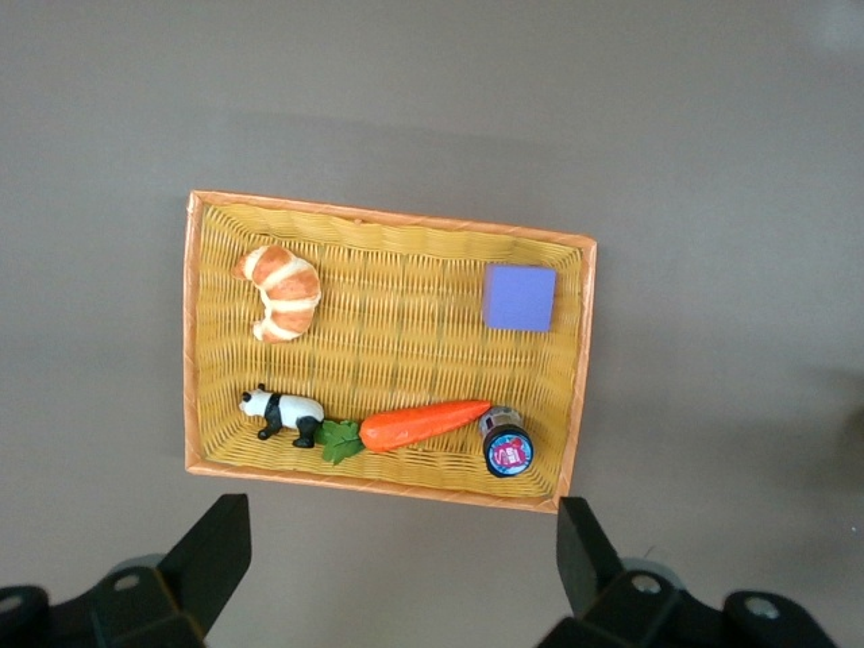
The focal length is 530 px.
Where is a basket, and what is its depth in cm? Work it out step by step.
Position in the image: (397, 338)
Endpoints: (184, 330), (585, 374)
Apparent size = sqrt((585 - 184)**2 + (374 - 330)**2) = 403 px
Physical size ~ 39.9 cm
Distance from the camera = focal length * physical size / apparent size = 530 * 39.9 / 403 = 52.5 cm
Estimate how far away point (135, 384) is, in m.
0.587
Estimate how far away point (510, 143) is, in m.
0.554
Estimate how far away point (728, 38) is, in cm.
54.0
